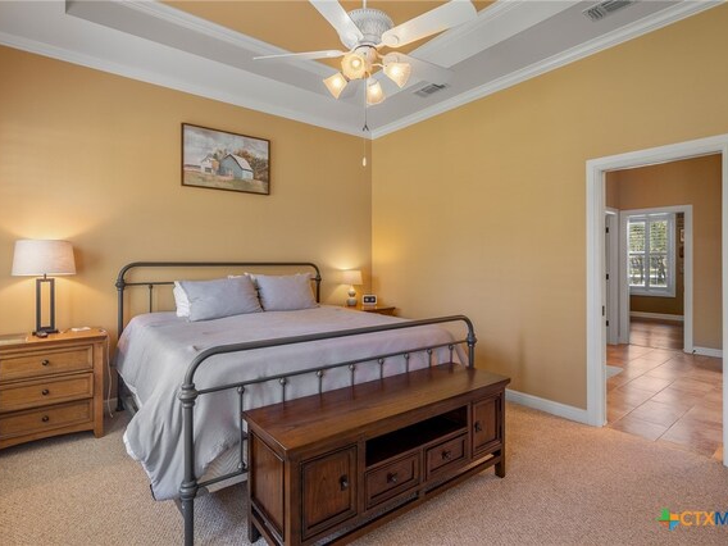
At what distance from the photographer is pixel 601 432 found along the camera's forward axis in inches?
125

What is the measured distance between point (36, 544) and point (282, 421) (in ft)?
4.50

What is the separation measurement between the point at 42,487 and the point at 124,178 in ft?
8.50

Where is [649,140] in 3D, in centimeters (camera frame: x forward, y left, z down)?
(300, -219, -102)

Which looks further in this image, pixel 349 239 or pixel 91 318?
pixel 349 239

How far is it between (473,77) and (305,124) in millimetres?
2108

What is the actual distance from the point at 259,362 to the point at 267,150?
10.4 ft

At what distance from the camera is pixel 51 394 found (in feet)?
9.19

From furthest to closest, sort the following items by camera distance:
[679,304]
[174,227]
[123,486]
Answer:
[679,304] → [174,227] → [123,486]

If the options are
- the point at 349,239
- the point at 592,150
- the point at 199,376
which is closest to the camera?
the point at 199,376

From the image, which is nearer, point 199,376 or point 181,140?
point 199,376

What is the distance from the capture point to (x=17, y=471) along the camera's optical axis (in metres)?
2.50

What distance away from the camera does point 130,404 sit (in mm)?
3308

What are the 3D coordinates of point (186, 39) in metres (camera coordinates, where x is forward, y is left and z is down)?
(3.18, 1.48, -1.95)

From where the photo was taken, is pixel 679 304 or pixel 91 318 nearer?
pixel 91 318

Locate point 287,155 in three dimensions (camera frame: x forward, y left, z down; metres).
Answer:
(4.73, 0.94, -1.45)

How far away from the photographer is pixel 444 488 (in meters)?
2.14

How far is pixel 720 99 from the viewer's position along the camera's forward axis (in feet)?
8.81

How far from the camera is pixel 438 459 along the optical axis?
2.11 metres

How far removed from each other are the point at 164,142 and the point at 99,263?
1341mm

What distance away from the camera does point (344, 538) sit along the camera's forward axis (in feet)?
5.71

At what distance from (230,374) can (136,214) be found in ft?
8.44

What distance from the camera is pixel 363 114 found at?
16.1ft
